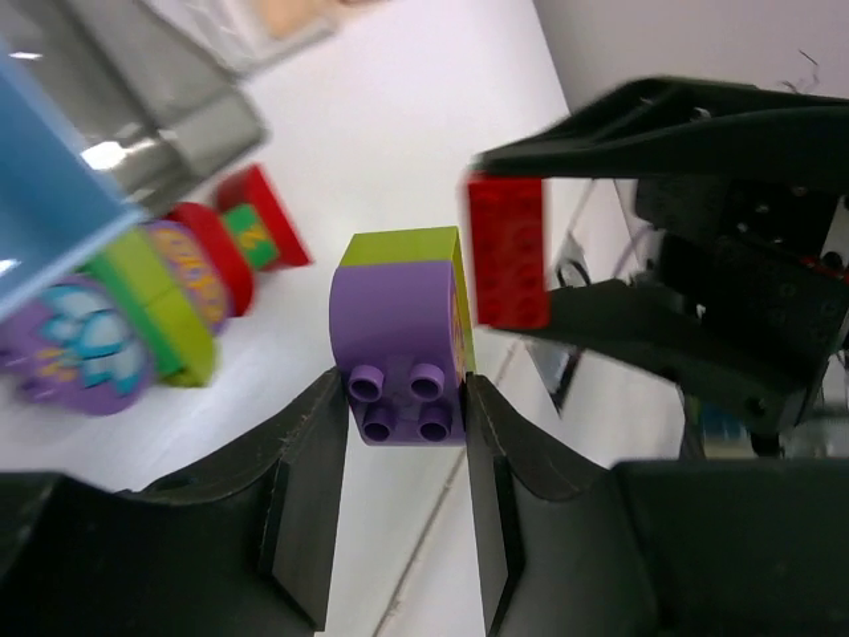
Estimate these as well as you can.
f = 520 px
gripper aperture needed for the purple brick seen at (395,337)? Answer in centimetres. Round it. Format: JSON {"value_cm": 3}
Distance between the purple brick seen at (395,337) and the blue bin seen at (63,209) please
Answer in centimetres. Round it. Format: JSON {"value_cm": 16}
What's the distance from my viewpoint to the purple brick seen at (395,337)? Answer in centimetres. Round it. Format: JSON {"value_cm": 13}
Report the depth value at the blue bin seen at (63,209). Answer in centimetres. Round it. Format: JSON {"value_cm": 20}
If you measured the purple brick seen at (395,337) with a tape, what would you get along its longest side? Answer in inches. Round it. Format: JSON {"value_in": 2}
